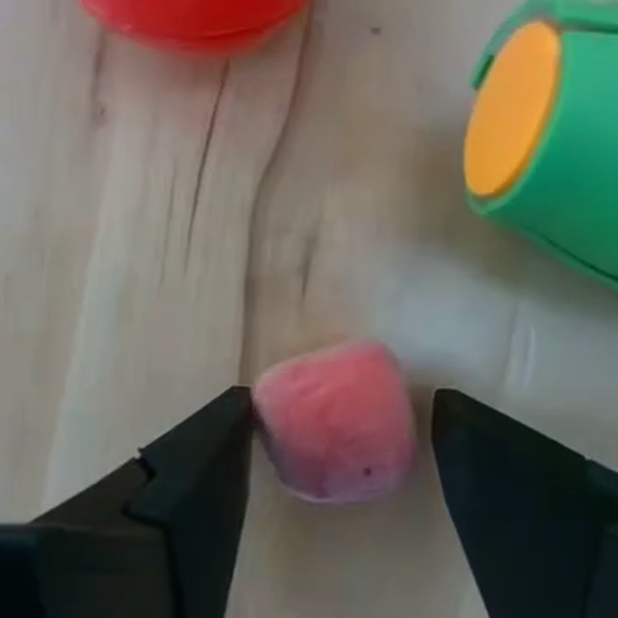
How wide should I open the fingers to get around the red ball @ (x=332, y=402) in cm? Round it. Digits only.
3
